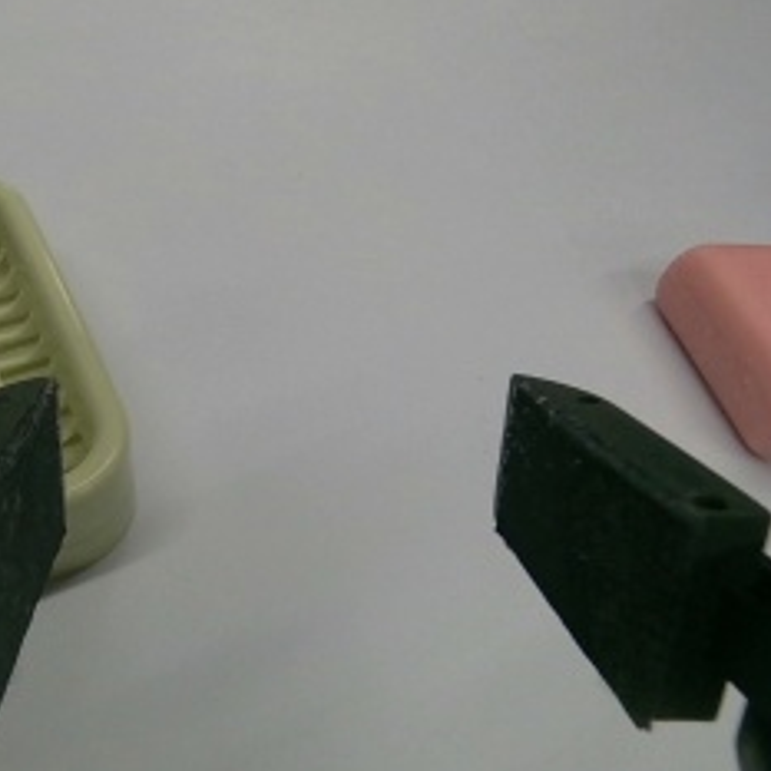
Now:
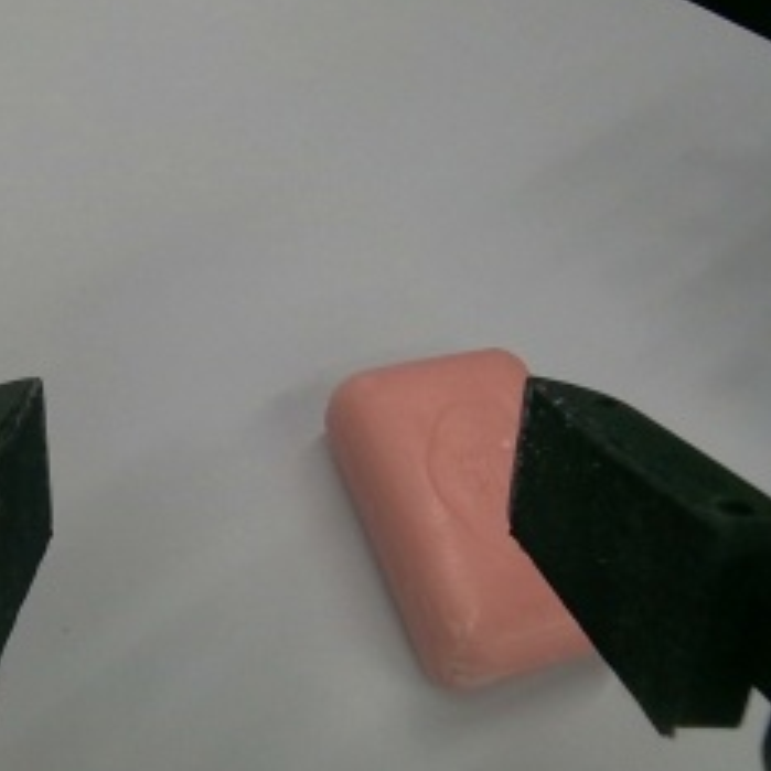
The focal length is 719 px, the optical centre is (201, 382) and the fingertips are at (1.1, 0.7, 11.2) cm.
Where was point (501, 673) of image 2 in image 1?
out of view
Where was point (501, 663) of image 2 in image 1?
out of view
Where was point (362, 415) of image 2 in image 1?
[709, 270]
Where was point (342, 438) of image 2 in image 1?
[686, 288]
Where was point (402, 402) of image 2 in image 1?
[739, 267]
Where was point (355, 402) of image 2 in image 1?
[701, 261]
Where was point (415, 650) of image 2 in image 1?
[737, 432]
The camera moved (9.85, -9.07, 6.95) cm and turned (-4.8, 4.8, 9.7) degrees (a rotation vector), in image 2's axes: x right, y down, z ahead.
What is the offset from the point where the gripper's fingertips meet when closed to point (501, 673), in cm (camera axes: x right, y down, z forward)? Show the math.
In image 1: out of view, so can't triangulate
Depth by eye ~ 14.6 cm
Right of the camera = (x - centre x) * depth / focal length = (501 - 201) * 14.6 / 719 = 6.1 cm
Down from the camera = (y - centre y) * depth / focal length = (673 - 382) * 14.6 / 719 = 5.9 cm
From the fingertips = (right, down, depth) - fingertips = (6.1, 5.9, 14.6) - (1.1, 0.7, 11.2) = (5.0, 5.2, 3.4) cm
Would closing now pinch that exact spot? no
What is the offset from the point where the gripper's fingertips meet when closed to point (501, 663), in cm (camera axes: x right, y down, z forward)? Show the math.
In image 1: out of view, so can't triangulate
Depth by eye ~ 14.5 cm
Right of the camera = (x - centre x) * depth / focal length = (501 - 201) * 14.5 / 719 = 6.1 cm
Down from the camera = (y - centre y) * depth / focal length = (663 - 382) * 14.5 / 719 = 5.7 cm
From the fingertips = (right, down, depth) - fingertips = (6.1, 5.7, 14.5) - (1.1, 0.7, 11.2) = (5.0, 5.0, 3.3) cm
Would closing now pinch that exact spot? no
